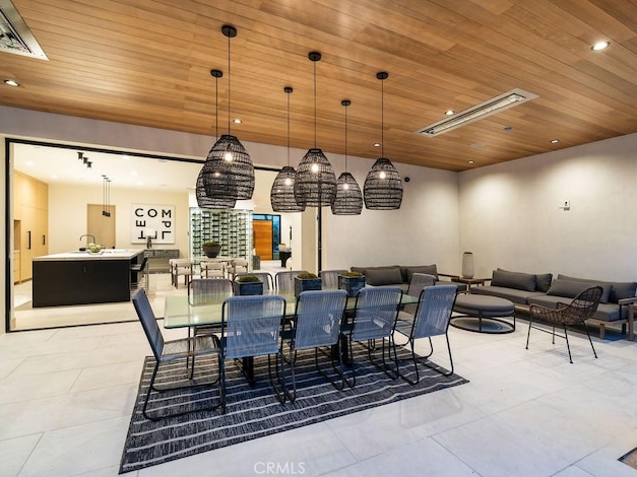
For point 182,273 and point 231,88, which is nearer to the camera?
point 231,88

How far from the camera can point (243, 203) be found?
1109cm

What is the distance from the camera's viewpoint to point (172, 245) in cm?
1150

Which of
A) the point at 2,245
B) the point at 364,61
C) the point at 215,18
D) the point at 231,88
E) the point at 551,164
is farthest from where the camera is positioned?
the point at 551,164

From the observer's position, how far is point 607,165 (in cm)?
493

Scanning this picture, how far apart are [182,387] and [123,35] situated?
9.63 ft

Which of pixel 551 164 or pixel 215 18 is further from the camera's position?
pixel 551 164

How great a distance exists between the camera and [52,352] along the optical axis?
11.8 feet

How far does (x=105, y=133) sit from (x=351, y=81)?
11.2 feet

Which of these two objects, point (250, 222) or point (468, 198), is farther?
point (250, 222)

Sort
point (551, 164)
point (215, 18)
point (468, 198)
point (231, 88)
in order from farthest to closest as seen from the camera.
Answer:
point (468, 198) → point (551, 164) → point (231, 88) → point (215, 18)

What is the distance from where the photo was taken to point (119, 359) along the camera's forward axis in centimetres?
346

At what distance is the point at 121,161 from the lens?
270 inches

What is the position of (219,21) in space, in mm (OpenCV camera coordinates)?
(-707, -1555, 2276)

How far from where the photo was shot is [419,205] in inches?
275

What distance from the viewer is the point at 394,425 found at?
2318 mm

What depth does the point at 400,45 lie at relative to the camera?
2553 mm

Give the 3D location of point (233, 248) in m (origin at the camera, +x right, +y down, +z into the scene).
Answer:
(-3.00, 0.34, 11.16)

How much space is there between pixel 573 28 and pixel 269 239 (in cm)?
1467

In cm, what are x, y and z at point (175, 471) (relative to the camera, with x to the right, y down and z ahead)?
(-84, 136, 186)

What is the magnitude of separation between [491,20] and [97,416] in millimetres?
4118

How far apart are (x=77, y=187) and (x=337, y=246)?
908 centimetres

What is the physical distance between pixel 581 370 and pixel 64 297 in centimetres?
776
